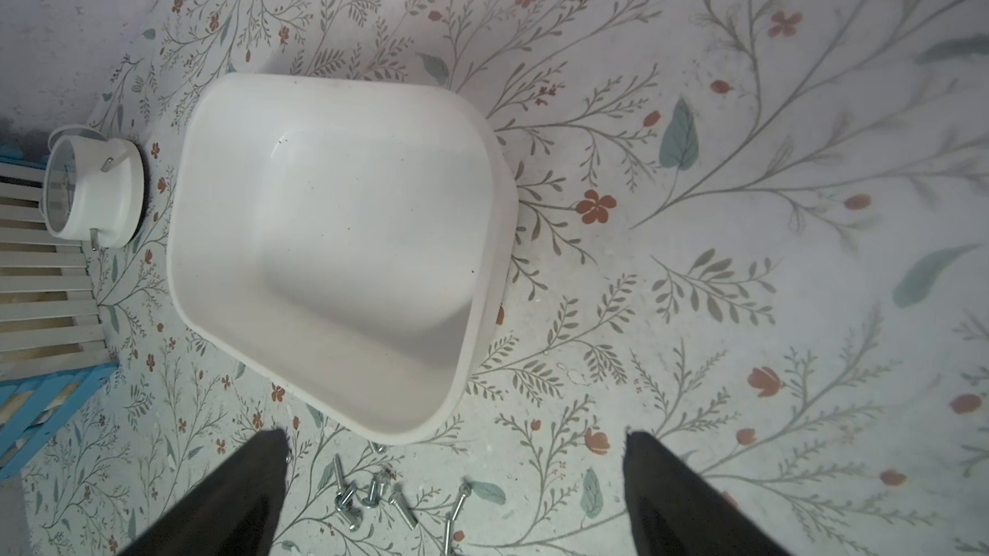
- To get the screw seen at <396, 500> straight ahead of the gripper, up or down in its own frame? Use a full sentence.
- For pointing at the screw seen at <396, 500>, the required vertical shift in the tool frame is down.
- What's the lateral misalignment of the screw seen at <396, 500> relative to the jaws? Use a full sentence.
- In the left-right direction, the screw seen at <396, 500> is displaced from the claw by 0.039m left.
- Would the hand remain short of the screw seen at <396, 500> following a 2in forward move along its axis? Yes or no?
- Yes.
